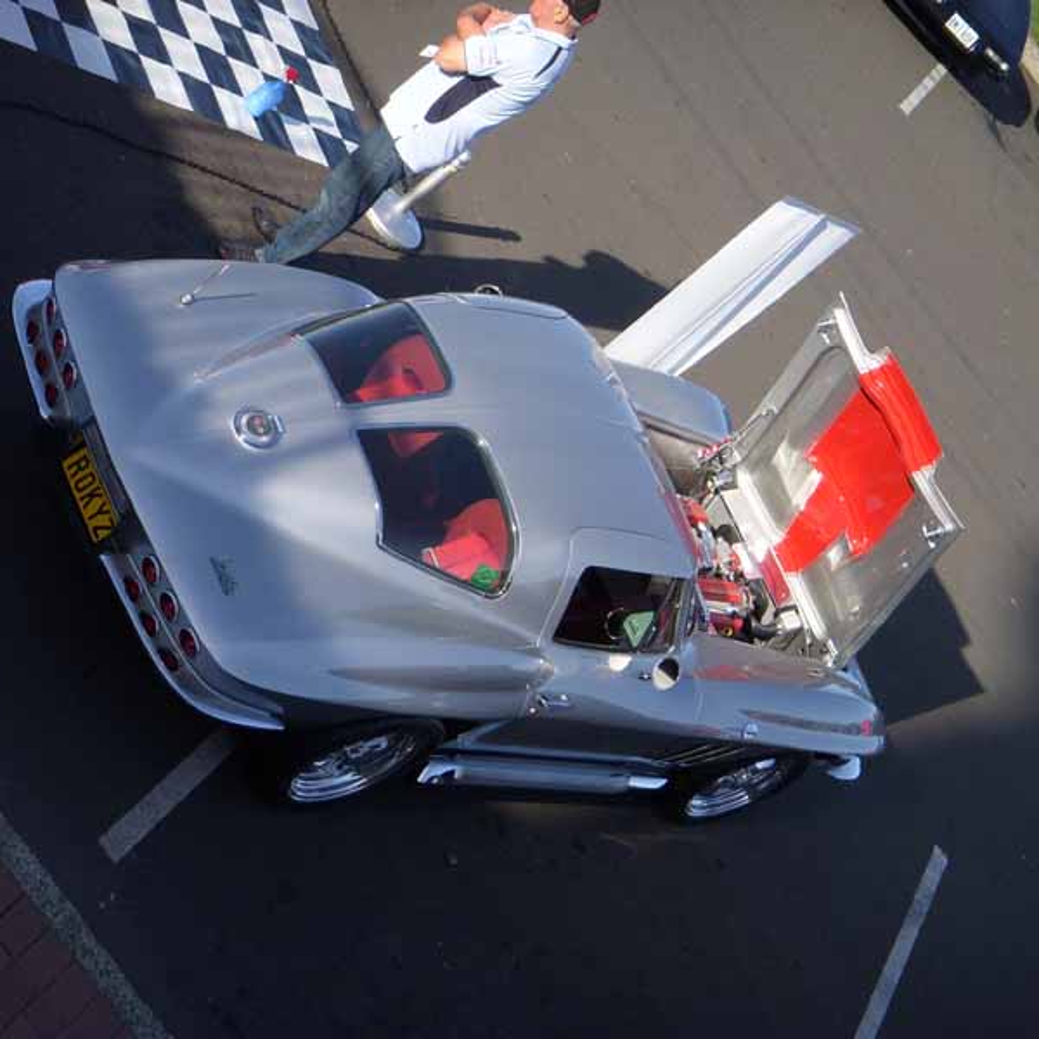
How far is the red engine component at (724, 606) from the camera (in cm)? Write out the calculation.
Opposite edges: (724, 578), (724, 636)
Real span ≈ 22.8 cm
Apparent span = 636 - 578 = 58 px
Focal length ≈ 3030 px
Depth = focal length · real span / apparent span = 3030 · 22.8 / 58 = 1191.1 cm
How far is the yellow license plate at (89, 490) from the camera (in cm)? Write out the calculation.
Opposite edges: (70, 449), (108, 539)
Real span ≈ 31.3 cm
Apparent span = √((108 - 70)² + (539 - 449)²) = 98 px
Depth = focal length · real span / apparent span = 3030 · 31.3 / 98 = 967.7 cm
